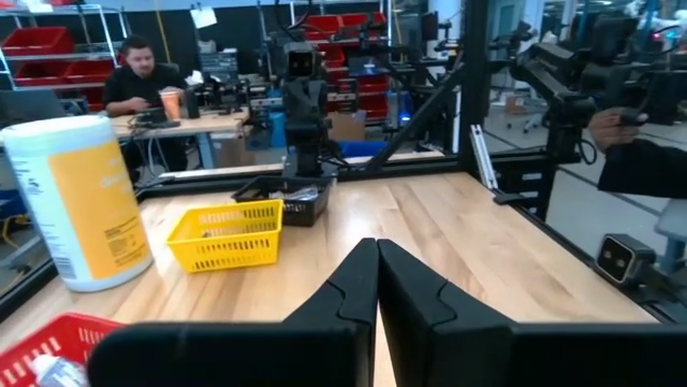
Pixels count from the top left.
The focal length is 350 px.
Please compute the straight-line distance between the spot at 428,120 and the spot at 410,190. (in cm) It's about 17.0 cm.
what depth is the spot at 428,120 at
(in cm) The spot at 428,120 sits about 76.1 cm away.
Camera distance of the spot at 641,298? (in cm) 37.3 cm.
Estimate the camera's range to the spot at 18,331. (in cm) That's 39.0 cm.
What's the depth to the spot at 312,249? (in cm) About 51.8 cm.
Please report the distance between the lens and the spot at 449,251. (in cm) Looks like 49.3 cm.
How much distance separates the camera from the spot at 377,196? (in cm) Roughly 69.5 cm.
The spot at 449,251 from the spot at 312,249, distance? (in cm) roughly 19.7 cm
